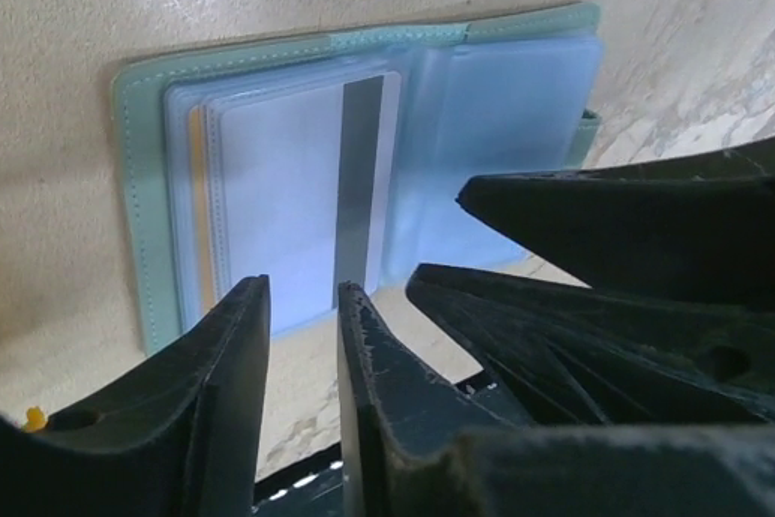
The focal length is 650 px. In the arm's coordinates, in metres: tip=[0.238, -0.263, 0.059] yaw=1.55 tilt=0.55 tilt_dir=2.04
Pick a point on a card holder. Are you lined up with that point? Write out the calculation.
Card holder: at (487, 114)
Going straight down, the gripper lands at: (231, 192)
Offset right in the picture ≈ 0.084 m
Offset up in the picture ≈ 0.008 m
Picture right, in the arm's axes = (cos(yaw), sin(yaw)) = (cos(1.55), sin(1.55)) = (0.021, 1.000)
Picture up, in the arm's axes = (-sin(yaw), cos(yaw)) = (-1.000, 0.021)
Move = offset right * picture right + offset up * picture up = 0.084 * (0.021, 1.000) + 0.008 * (-1.000, 0.021) = (-0.006, 0.084) m
Goal = tip + move = (0.238, -0.263) + (-0.006, 0.084) = (0.232, -0.179) m
Length of the move = sqrt((-0.006)^2 + 0.084^2) = 0.084 m
Lined up (within 0.02 m)? 0.084 >= 0.02, so no
